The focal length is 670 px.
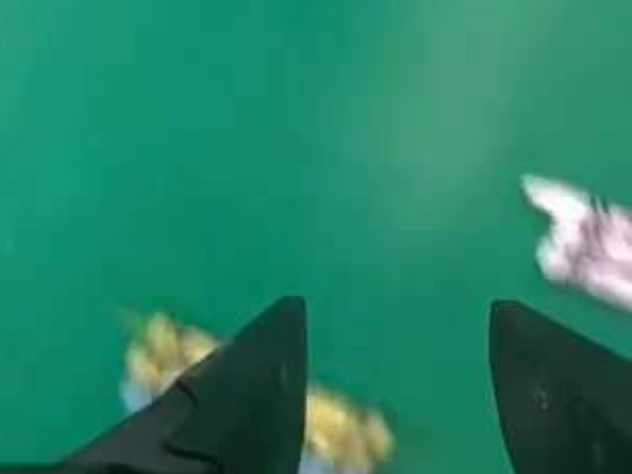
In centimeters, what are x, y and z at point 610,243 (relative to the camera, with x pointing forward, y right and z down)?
(20.6, 9.2, 0.2)

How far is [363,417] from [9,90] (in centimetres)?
15.2

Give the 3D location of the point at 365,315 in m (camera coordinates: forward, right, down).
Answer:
(0.213, 0.016, 0.025)

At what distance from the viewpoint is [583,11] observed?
212mm

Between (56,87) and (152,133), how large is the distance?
0.110ft

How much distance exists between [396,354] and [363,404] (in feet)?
0.062

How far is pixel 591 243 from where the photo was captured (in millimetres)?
208

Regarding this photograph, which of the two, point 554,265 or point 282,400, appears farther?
point 554,265

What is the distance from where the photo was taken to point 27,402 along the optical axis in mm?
215

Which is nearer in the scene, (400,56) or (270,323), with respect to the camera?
(270,323)

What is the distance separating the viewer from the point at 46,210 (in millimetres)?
214

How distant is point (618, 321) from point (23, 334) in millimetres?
189

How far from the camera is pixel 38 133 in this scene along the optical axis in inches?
8.40

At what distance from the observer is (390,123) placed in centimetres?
21.3

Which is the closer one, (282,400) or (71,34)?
(282,400)

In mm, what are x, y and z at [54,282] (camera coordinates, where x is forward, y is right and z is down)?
(214, -82, 14)

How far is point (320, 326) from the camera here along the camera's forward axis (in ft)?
0.701

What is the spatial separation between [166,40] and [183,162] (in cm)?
3.9

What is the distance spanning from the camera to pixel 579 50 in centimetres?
21.2

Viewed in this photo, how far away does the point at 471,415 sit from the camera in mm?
214

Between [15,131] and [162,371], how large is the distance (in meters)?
0.089
